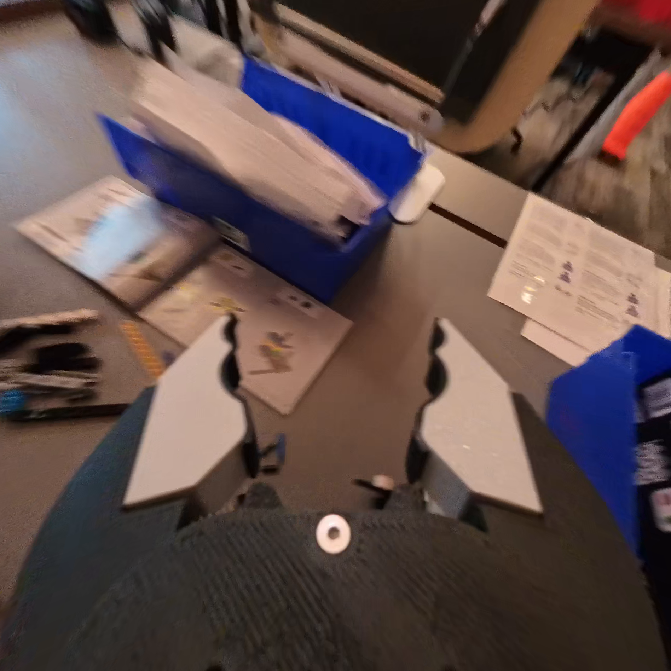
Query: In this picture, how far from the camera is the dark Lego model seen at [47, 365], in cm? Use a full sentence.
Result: Along the camera's viewing axis, the dark Lego model seen at [47, 365] is 25.2cm out.
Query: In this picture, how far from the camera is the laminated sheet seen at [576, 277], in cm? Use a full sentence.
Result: Along the camera's viewing axis, the laminated sheet seen at [576, 277] is 41.7cm out.
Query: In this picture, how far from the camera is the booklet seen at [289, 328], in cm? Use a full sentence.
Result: Along the camera's viewing axis, the booklet seen at [289, 328] is 30.9cm out.
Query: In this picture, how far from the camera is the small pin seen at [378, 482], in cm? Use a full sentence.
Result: Along the camera's viewing axis, the small pin seen at [378, 482] is 23.2cm out.
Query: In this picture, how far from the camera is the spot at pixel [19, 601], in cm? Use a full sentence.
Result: Along the camera's viewing axis, the spot at pixel [19, 601] is 4.5cm out.
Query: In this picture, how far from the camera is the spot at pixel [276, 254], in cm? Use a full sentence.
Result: Along the camera's viewing axis, the spot at pixel [276, 254] is 30.1cm out.
